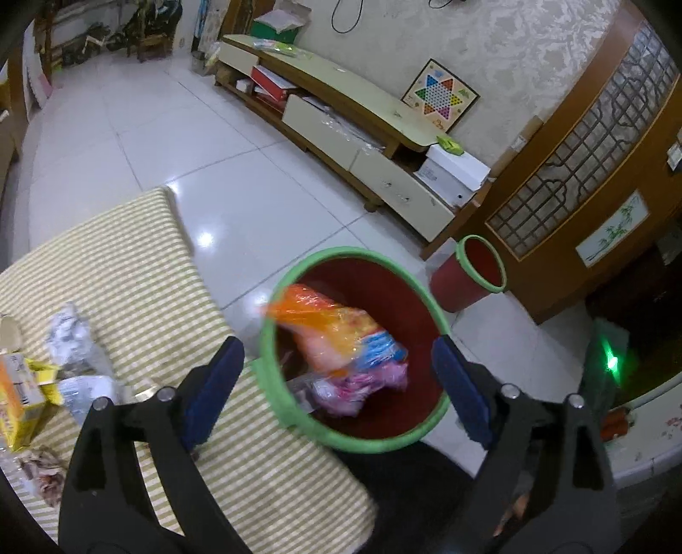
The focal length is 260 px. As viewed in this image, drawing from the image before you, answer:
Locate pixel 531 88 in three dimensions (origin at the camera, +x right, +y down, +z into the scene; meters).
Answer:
(0.842, -0.788, 0.709)

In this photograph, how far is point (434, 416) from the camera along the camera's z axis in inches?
9.59

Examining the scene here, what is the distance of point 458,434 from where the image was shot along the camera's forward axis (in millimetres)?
708

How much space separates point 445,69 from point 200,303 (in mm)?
1322

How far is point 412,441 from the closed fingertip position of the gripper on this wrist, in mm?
175

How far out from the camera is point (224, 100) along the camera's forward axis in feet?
4.27

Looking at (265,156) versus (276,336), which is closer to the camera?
(276,336)

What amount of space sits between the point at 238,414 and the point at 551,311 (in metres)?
1.60

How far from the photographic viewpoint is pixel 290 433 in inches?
8.26

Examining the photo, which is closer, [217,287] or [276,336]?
[276,336]

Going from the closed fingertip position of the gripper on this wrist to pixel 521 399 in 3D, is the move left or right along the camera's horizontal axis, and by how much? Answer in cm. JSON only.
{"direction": "right", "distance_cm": 6.1}

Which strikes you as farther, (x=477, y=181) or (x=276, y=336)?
(x=477, y=181)

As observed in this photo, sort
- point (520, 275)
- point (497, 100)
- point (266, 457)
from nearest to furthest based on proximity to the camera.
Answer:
point (266, 457), point (497, 100), point (520, 275)

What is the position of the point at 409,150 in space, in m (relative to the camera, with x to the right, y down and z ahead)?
(0.299, -0.504, 1.015)

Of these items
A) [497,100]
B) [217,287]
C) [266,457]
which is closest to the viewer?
[266,457]

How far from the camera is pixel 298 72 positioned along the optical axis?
3.171 feet

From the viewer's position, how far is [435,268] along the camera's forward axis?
1.11 metres

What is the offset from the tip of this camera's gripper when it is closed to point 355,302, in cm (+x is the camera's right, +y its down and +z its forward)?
(2.5, 1.8, 26.9)

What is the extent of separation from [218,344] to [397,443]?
0.20 m

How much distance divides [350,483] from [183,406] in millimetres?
224

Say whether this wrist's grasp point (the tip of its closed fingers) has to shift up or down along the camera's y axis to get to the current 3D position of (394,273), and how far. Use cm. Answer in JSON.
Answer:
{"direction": "up", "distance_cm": 2.8}

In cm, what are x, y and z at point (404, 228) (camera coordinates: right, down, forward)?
(29.9, -18.4, 117.4)

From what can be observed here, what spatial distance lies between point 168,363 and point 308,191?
977 mm

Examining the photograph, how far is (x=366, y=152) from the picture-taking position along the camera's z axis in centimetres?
100.7

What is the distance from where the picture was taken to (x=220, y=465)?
16.6 cm

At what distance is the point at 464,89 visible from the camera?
89.6 cm

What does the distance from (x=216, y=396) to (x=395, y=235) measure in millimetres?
1103
